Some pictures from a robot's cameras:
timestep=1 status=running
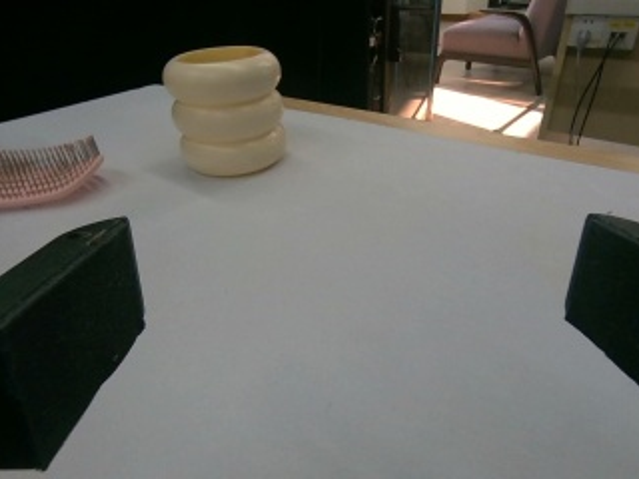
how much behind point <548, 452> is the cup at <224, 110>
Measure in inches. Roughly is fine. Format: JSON {"result_in": 8}
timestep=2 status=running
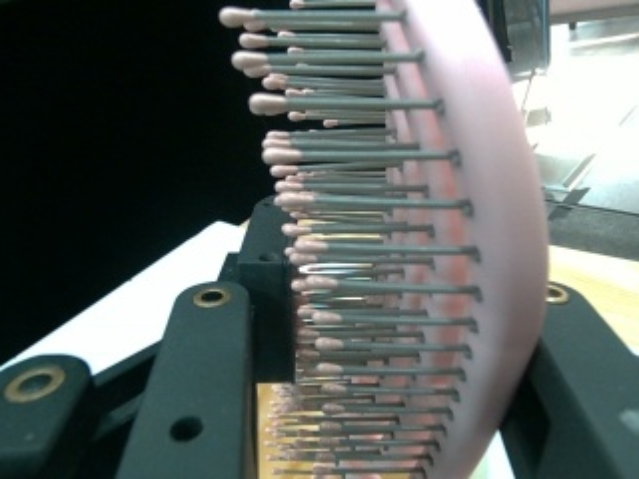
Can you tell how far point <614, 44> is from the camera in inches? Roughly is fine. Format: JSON {"result_in": 106}
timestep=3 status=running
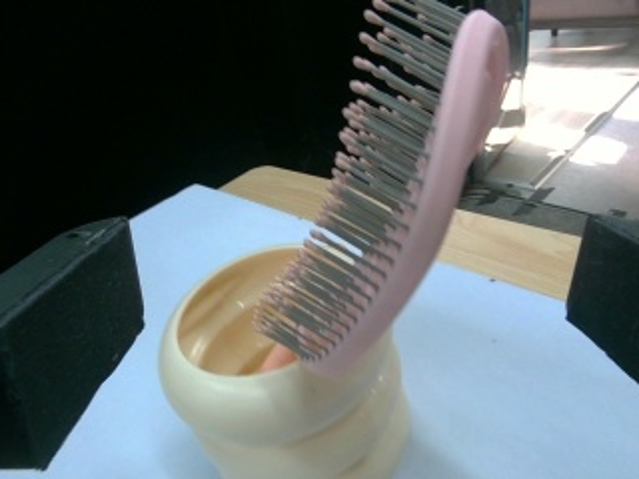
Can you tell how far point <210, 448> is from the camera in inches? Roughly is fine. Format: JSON {"result_in": 7}
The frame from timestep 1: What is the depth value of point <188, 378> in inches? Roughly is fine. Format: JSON {"result_in": 8}
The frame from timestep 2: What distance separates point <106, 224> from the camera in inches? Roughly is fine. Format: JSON {"result_in": 41}
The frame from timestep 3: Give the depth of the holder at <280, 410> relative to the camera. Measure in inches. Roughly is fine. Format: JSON {"result_in": 6}
